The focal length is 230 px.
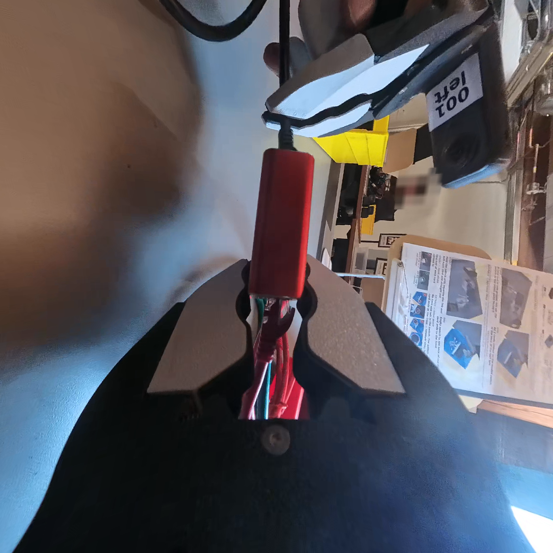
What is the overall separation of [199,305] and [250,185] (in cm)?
13.3

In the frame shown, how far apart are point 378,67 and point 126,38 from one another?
4.60 inches

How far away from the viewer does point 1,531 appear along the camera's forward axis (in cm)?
7.3

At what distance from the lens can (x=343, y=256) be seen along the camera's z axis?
5.785 ft

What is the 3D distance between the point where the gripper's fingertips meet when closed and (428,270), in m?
0.48

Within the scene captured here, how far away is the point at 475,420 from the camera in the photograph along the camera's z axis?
2.51 m

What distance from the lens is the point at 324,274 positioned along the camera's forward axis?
11.1cm

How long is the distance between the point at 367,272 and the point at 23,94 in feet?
9.93

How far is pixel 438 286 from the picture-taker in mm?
498

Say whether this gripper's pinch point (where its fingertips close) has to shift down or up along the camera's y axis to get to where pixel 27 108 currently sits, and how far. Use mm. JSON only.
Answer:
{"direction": "up", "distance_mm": 41}

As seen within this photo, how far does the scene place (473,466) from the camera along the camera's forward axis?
4.9cm

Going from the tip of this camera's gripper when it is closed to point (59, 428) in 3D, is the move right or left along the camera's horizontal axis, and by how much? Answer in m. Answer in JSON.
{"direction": "left", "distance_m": 0.079}

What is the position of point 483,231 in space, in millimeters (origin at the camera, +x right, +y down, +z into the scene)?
(3583, -782, 4023)

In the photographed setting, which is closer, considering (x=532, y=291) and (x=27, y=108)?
(x=27, y=108)

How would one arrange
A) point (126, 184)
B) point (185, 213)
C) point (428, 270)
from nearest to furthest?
point (126, 184) < point (185, 213) < point (428, 270)

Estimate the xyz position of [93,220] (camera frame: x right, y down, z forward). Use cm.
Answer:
(-6.9, -2.1, 8.7)

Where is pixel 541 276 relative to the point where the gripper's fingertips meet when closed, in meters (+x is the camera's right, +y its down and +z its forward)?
(0.599, 0.007, 0.380)

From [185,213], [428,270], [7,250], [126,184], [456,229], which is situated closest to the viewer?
[7,250]

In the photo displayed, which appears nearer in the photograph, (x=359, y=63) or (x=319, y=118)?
(x=359, y=63)

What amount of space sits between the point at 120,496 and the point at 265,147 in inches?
9.07

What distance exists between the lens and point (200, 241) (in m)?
0.14

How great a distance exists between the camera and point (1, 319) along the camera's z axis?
0.222 feet

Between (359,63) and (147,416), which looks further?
(359,63)

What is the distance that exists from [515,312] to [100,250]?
0.73 m

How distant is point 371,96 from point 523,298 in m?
0.62

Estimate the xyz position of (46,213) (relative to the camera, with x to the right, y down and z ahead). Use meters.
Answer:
(-0.074, -0.020, 0.074)

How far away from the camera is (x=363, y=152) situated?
0.40 metres
